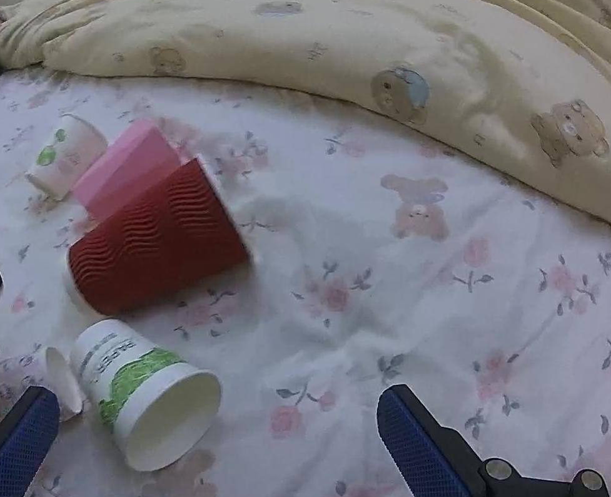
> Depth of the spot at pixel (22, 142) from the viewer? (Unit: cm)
Approximately 43.2 centimetres
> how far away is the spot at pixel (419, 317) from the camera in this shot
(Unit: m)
Approximately 0.239 metres
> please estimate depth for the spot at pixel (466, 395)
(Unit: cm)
Approximately 20.7 centimetres
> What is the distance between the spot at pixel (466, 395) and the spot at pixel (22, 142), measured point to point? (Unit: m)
Approximately 0.603 metres
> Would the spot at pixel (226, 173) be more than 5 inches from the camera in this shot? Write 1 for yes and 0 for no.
1
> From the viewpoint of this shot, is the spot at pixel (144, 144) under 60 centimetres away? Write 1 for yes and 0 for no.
1
